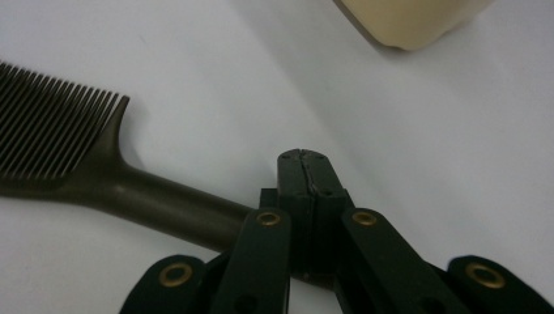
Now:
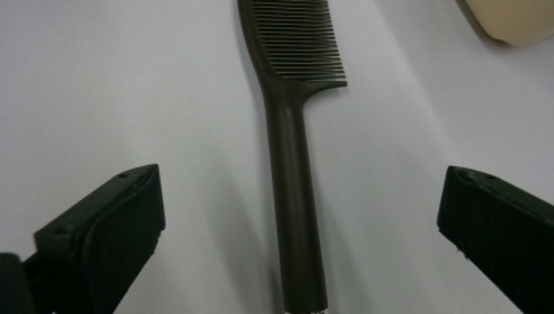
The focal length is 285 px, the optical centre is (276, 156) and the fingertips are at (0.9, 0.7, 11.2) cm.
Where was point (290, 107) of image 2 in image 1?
[116, 181]
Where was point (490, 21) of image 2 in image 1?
[376, 27]
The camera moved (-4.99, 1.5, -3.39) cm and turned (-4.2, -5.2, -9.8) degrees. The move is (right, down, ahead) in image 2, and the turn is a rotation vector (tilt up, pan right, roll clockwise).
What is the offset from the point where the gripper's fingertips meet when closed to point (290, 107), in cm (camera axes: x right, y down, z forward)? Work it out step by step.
In image 1: (116, 181)
Lens distortion: small
Corrected for the turn = (116, 181) rotated by (4.2, 5.2, 9.8) degrees = (148, 135)
Parallax in x = 148 - 290 = -142 px
Pixels from centre = 148 - 276 = -128 px
Depth = (focal length * move right - pixels from centre * move ahead) / parallax = (285 * (-4.99) - (-128) * (-3.39)) / (-142) = (-1422.15 - 433.92) / (-142) = -1856.07 / (-142) = 13.1 cm
Right of the camera = (x - centre x) * depth / focal length = (290 - 276) * 13.1 / 285 = 0.6 cm
Down from the camera = (y - centre y) * depth / focal length = (107 - 156) * 13.1 / 285 = -2.3 cm
Offset = (right, down, depth) - fingertips = (0.6, -2.3, 13.1) - (0.9, 0.7, 11.2) = (-0.3, -3.0, 1.9) cm
Between the fingers? no
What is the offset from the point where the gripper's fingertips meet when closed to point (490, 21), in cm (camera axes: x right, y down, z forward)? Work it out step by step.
In image 1: (376, 27)
Lens distortion: small
Corrected for the turn = (376, 27) rotated by (4.2, 5.2, 9.8) degrees = (435, 18)
Parallax in x = 435 - 490 = -55 px
Pixels from centre = 435 - 276 = 159 px
Depth = (focal length * move right - pixels from centre * move ahead) / parallax = (285 * (-4.99) - 159 * (-3.39)) / (-55) = (-1422.15 - (-539.01)) / (-55) = -883.14 / (-55) = 16.1 cm
Right of the camera ~ 12.3 cm
Down from the camera ~ -7.7 cm
Offset = (right, down, depth) - fingertips = (12.3, -7.7, 16.1) - (0.9, 0.7, 11.2) = (11.4, -8.4, 4.9) cm
Between the fingers? no
